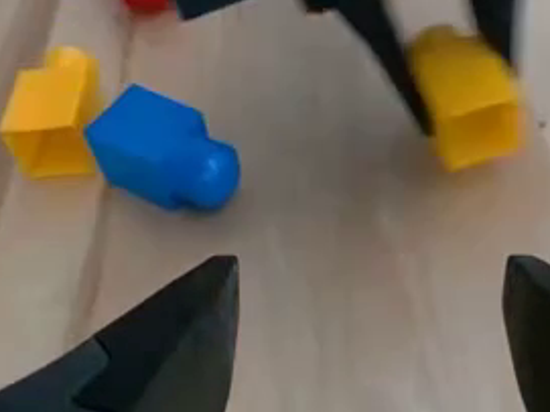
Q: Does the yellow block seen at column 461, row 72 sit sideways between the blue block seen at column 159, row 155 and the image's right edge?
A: Yes
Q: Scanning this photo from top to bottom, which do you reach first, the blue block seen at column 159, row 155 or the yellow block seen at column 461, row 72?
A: The yellow block
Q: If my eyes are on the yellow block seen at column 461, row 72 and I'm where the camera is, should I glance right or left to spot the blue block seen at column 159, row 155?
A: Left
